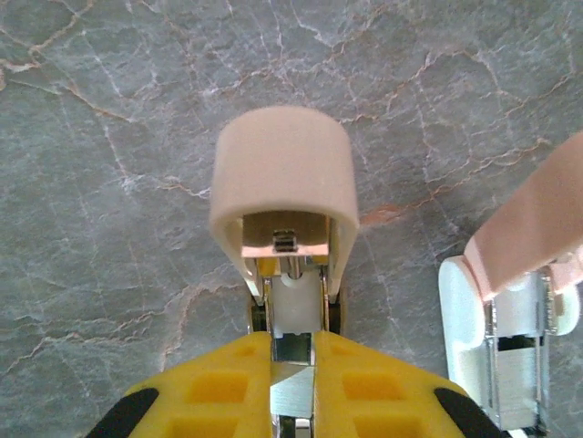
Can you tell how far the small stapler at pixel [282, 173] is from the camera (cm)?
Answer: 4.6 cm
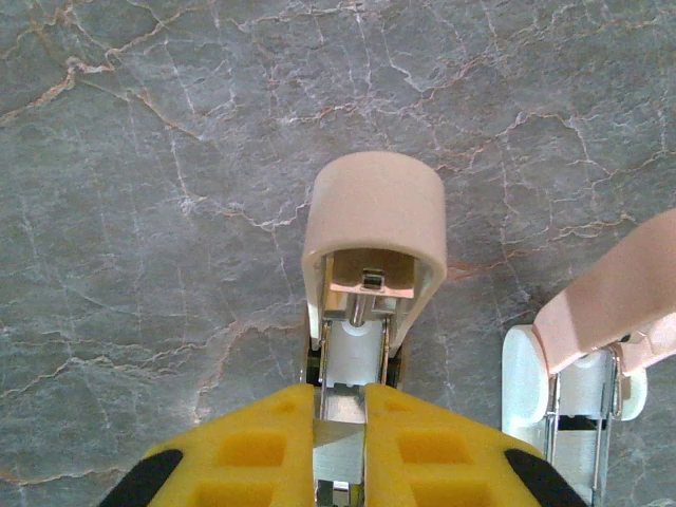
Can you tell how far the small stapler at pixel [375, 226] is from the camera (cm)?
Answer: 5.5 cm
